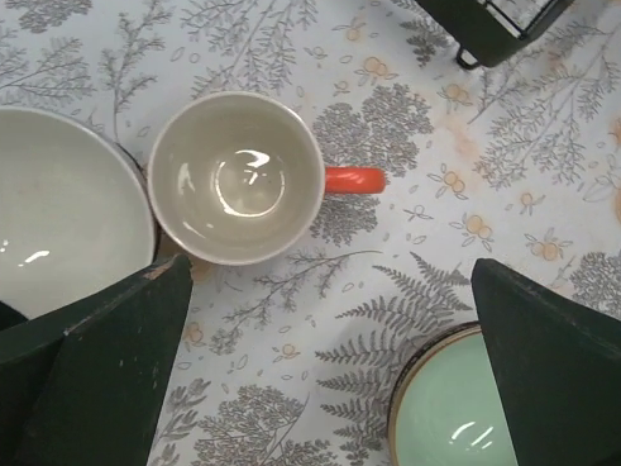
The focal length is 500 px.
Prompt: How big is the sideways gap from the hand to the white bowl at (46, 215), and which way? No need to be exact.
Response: Left: 0.16 m

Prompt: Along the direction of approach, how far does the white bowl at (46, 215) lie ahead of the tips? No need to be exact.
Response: 0.09 m

